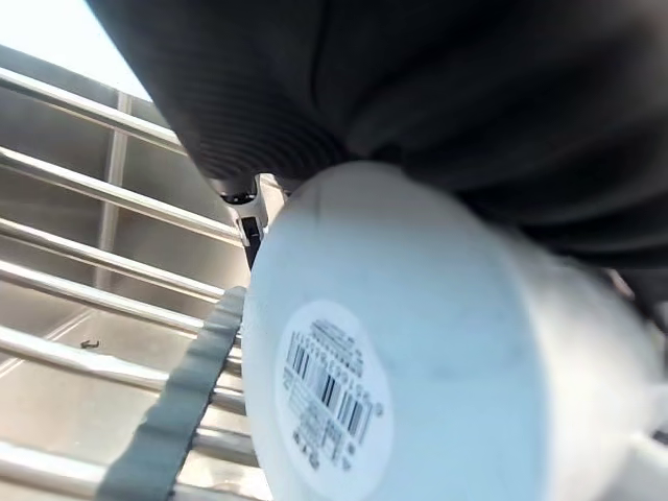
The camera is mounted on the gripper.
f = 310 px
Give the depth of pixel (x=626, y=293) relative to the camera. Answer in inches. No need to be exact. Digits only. 2
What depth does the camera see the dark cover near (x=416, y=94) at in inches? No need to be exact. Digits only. 2
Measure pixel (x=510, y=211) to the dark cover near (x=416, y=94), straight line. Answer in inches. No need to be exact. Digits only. 1
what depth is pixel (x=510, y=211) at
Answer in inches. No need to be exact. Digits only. 2
